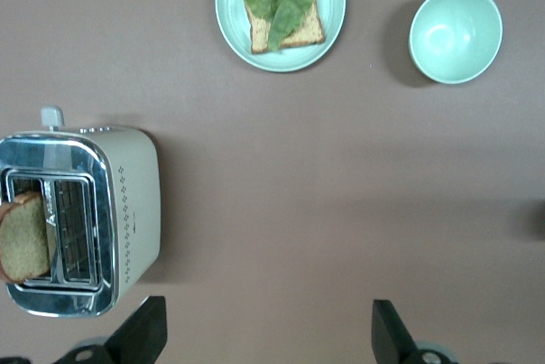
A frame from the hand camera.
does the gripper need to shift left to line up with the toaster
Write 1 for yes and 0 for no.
1
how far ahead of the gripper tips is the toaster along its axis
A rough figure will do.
Roughly 27 centimetres
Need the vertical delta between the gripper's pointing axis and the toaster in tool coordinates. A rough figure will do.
5 centimetres up
